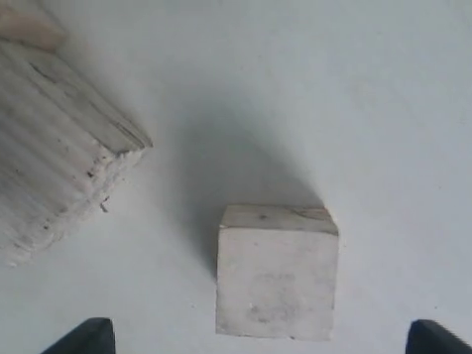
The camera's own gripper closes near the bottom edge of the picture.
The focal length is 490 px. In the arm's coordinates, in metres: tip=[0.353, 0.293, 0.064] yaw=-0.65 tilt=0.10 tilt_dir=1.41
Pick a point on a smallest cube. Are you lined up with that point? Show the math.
Smallest cube: pixel (277, 268)
Going straight down, the gripper lands at: (261, 282)
Offset right in the picture ≈ 0.005 m
Offset up in the picture ≈ 0.005 m
Picture right, in the arm's axes = (cos(yaw), sin(yaw)) = (cos(-0.65), sin(-0.65)) = (0.796, -0.605)
Picture up, in the arm's axes = (-sin(yaw), cos(yaw)) = (0.605, 0.796)
Move = offset right · picture right + offset up · picture up = 0.005 · (0.796, -0.605) + 0.005 · (0.605, 0.796) = (0.007, 0.001) m
Target = tip + move = (0.353, 0.293) + (0.007, 0.001) = (0.360, 0.294) m
Length of the move = √(0.007² + 0.001²) = 0.007 m
Lined up (within 0.02 m)? 0.007 < 0.02, so yes
